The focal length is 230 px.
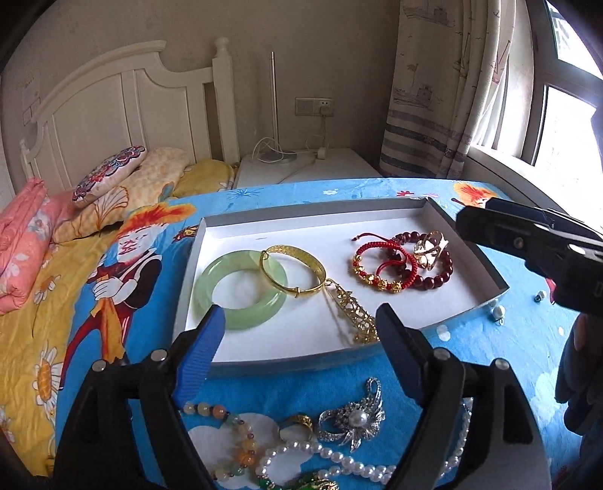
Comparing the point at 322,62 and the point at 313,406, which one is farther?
the point at 322,62

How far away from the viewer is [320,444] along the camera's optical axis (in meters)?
0.10

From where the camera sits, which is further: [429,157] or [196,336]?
[429,157]

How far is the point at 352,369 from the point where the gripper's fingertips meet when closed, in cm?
6.6

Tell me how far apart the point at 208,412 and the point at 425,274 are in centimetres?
22.7

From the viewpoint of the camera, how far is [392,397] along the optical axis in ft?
0.42

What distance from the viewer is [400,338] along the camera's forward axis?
80 millimetres

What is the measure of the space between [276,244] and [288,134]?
2.818 ft

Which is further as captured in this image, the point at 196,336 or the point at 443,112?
the point at 443,112

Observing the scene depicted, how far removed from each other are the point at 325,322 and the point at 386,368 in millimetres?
62

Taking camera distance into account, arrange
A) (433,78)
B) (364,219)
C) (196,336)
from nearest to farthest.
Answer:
(196,336), (364,219), (433,78)

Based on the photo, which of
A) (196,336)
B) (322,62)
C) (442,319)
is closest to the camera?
(196,336)

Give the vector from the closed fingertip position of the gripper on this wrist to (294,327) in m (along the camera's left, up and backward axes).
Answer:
(0.005, -0.027, -0.045)

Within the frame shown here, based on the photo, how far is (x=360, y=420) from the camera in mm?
109

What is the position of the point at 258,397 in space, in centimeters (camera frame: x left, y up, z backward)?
(2.9, -10.1, -13.3)

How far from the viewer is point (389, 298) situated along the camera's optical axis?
19.3 cm

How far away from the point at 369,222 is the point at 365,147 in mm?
913

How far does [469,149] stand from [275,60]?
2.615ft

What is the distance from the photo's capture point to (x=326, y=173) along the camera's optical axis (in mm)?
764

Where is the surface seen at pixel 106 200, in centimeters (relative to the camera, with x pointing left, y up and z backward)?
(65.3, 16.1, -56.3)

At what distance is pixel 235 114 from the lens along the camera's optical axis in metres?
0.85

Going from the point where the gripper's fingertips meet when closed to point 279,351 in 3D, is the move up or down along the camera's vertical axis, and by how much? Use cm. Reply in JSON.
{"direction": "down", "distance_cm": 4.1}

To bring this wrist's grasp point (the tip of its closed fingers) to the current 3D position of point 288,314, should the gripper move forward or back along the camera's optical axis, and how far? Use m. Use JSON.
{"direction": "forward", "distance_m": 0.053}

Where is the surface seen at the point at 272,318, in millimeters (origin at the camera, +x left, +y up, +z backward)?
(23, -56, -181)

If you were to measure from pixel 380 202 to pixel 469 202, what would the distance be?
0.23m

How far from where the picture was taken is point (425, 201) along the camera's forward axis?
278mm

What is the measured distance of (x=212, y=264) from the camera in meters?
0.20
